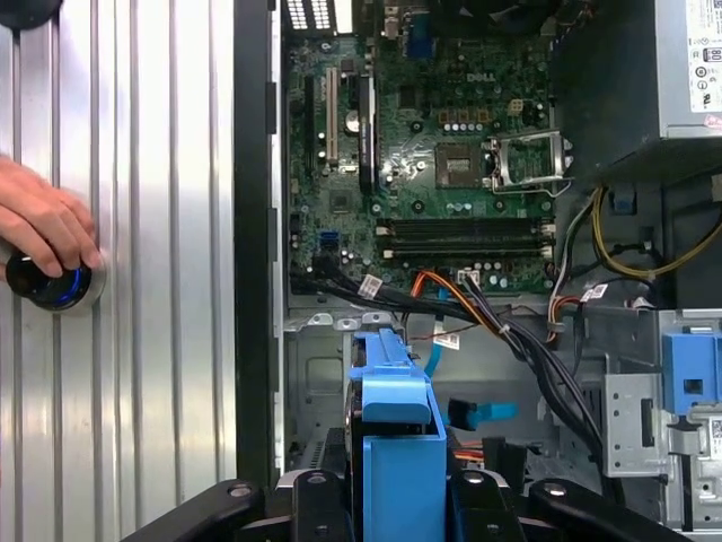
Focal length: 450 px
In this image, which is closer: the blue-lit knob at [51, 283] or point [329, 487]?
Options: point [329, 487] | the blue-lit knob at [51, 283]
point [329, 487]
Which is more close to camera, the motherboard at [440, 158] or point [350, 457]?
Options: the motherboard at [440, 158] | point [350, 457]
point [350, 457]
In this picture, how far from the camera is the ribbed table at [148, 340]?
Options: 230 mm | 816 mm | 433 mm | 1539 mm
433 mm
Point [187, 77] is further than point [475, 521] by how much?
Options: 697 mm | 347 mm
347 mm
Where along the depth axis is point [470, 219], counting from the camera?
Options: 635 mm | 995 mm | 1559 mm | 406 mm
406 mm
